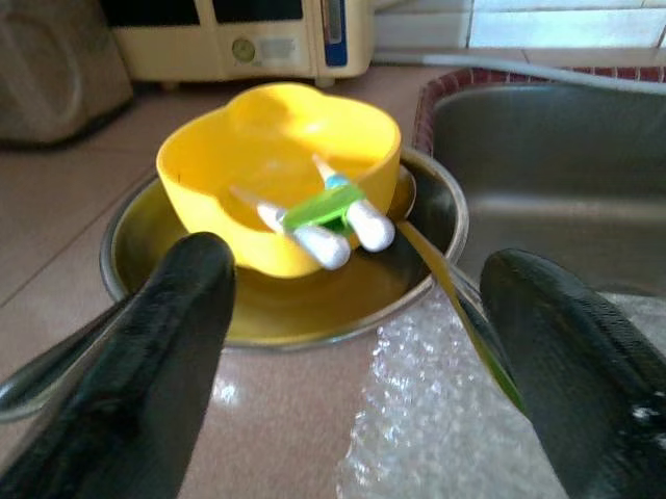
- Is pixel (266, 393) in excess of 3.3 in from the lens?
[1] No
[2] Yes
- 2
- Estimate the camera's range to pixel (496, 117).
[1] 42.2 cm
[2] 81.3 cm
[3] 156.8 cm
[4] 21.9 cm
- 1
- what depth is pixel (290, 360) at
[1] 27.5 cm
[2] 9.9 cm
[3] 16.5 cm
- 3
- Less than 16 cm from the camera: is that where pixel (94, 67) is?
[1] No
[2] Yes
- 1
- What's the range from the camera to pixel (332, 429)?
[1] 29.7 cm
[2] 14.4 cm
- 2
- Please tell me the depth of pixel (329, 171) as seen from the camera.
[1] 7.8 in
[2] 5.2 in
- 1
